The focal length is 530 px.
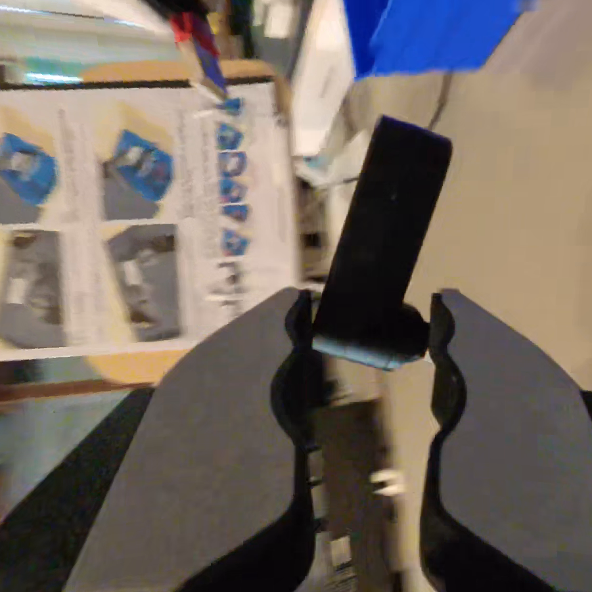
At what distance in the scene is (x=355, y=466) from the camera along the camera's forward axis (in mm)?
696

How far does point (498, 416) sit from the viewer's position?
0.08m

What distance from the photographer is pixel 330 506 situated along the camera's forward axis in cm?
69.4

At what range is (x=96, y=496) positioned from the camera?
76 mm

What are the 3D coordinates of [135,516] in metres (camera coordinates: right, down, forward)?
(-0.021, 0.030, 0.072)

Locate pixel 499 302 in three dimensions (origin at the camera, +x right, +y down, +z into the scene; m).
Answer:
(0.161, 0.006, 0.397)

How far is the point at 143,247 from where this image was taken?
0.61 meters

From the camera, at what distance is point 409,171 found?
0.12 metres

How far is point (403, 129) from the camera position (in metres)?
0.12

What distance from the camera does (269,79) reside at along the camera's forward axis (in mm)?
606

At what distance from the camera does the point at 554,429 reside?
0.257ft
